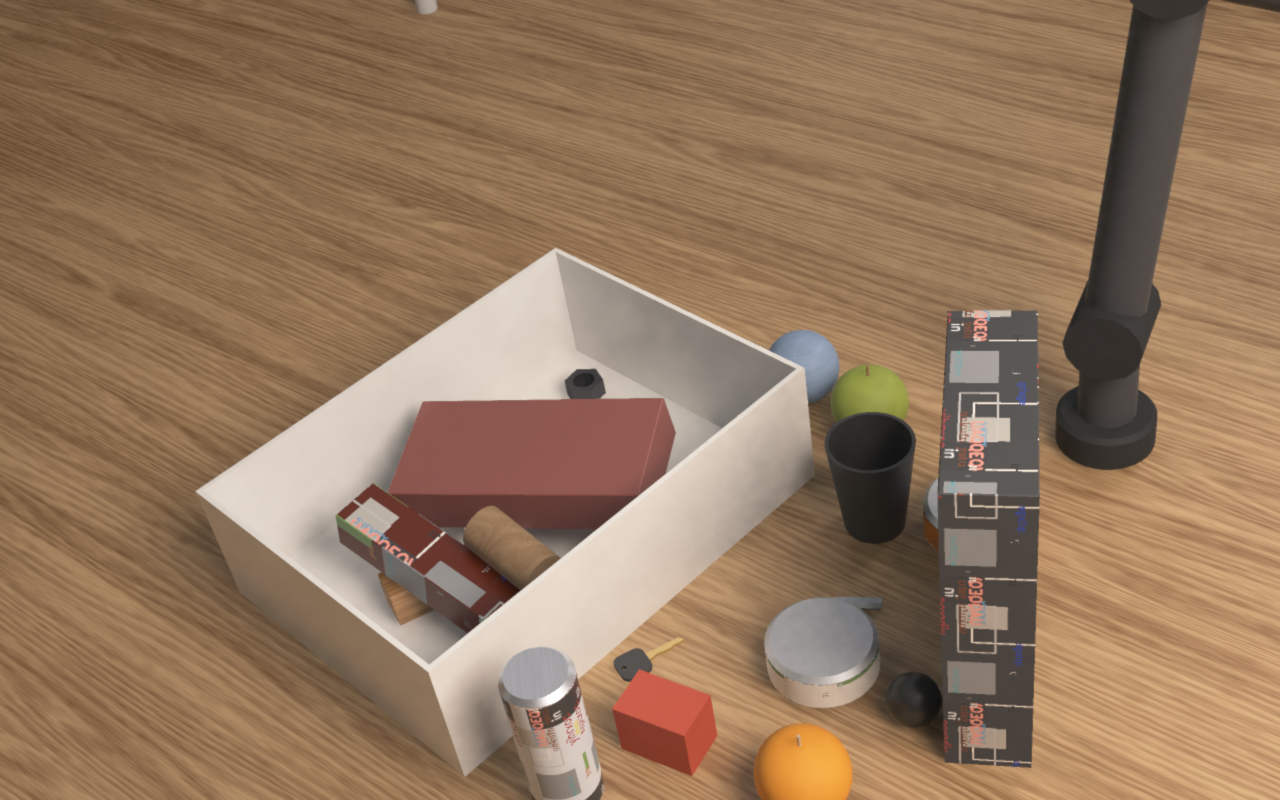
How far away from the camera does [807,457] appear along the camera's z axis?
4.428 feet

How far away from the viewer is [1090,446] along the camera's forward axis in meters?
1.310

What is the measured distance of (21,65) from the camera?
2.207 metres

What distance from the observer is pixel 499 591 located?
1237mm

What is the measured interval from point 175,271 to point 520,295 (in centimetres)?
50.2

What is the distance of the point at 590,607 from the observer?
120.9 cm

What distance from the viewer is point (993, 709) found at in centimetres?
108.1

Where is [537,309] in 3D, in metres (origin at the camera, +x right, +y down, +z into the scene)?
(-0.095, -0.084, 1.481)

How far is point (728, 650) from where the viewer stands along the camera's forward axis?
123.5cm

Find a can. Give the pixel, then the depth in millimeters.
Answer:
[822, 652], 1175 millimeters

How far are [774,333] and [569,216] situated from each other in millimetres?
319

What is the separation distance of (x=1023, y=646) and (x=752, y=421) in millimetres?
317

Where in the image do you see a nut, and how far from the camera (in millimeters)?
(585, 384), 1497 millimeters

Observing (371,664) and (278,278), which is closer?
(371,664)

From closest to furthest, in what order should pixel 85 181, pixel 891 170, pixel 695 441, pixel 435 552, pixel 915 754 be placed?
1. pixel 915 754
2. pixel 435 552
3. pixel 695 441
4. pixel 891 170
5. pixel 85 181

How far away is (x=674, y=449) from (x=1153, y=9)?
56.3 centimetres

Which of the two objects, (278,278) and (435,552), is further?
(278,278)

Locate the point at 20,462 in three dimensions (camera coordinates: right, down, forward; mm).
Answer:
(-596, 60, 1536)

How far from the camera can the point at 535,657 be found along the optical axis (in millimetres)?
1079
